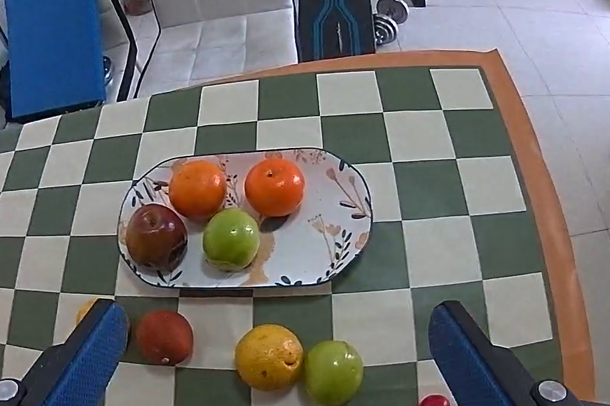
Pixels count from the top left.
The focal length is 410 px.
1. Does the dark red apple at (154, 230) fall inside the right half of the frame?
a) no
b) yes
a
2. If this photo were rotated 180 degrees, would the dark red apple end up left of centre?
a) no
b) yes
a
